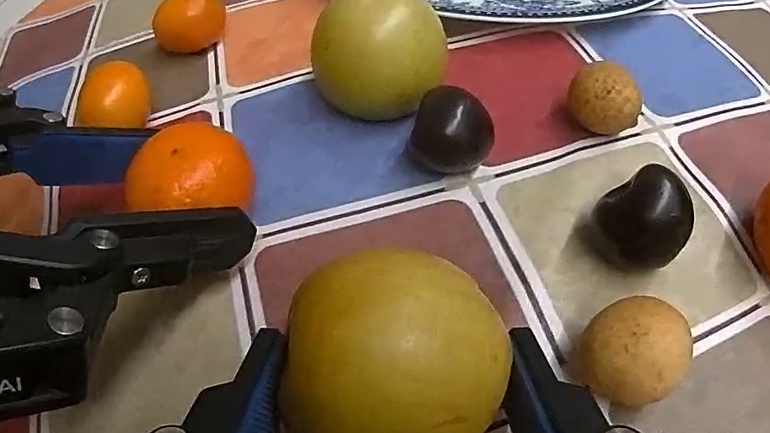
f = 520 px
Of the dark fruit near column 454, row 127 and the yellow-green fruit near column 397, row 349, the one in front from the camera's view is the yellow-green fruit.
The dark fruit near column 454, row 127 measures 0.025m across.
